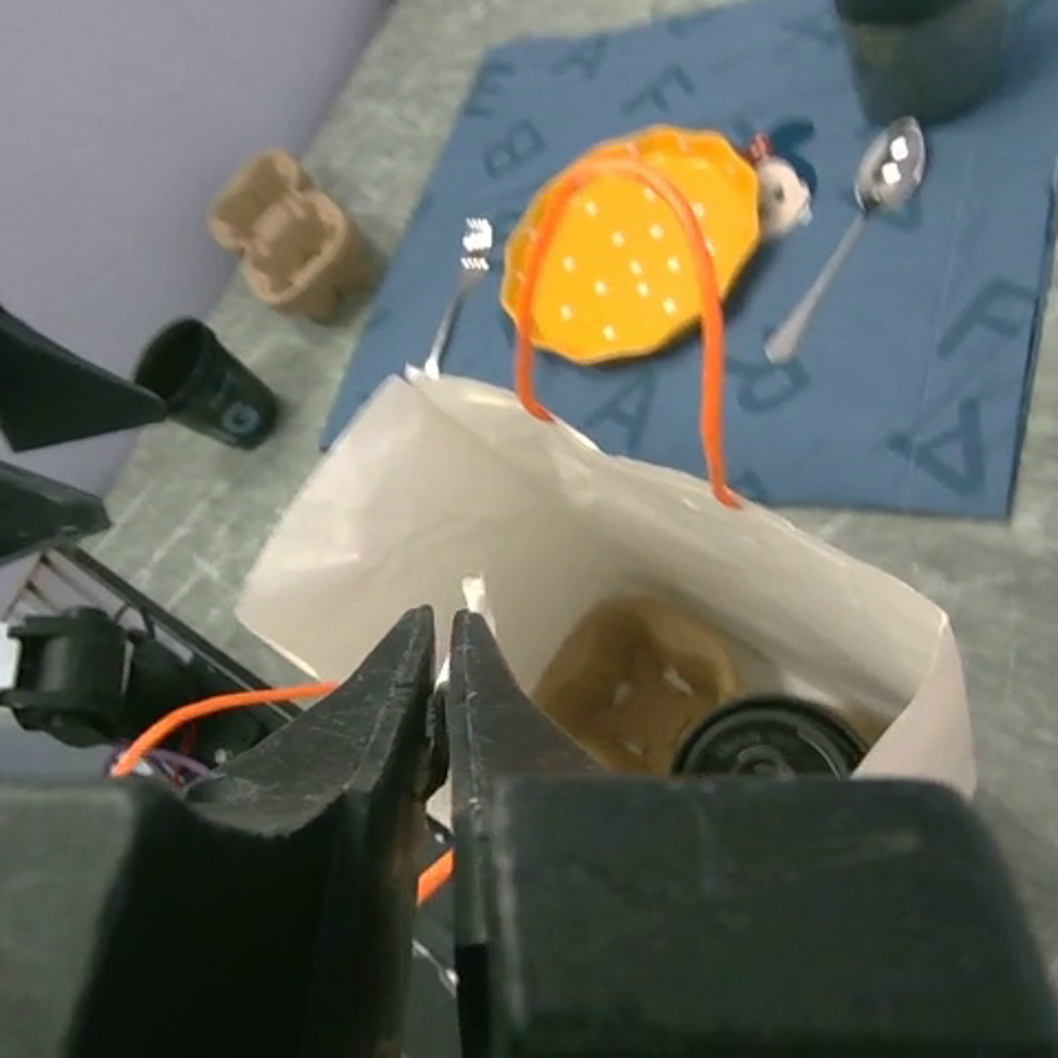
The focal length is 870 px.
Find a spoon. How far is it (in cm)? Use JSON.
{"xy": [893, 164], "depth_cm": 53.9}
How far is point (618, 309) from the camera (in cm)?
62.0
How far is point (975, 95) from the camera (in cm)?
53.7
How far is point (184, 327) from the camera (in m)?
0.73
